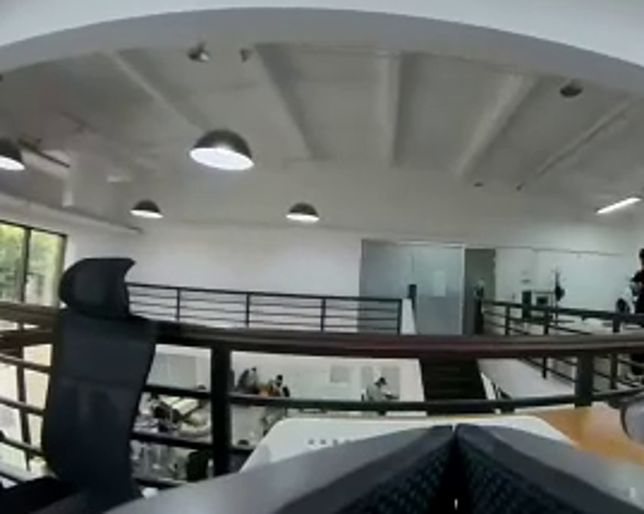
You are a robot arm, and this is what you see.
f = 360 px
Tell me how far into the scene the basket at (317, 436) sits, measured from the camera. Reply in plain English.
The basket at (317, 436) appears at a camera distance of 0.45 meters.
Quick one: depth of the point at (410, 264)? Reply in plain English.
In this image, the depth of the point at (410, 264) is roughly 6.50 meters.
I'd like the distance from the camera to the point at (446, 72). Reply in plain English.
Measured from the camera, the point at (446, 72) is 3.80 meters away.
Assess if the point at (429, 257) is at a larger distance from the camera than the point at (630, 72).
Yes
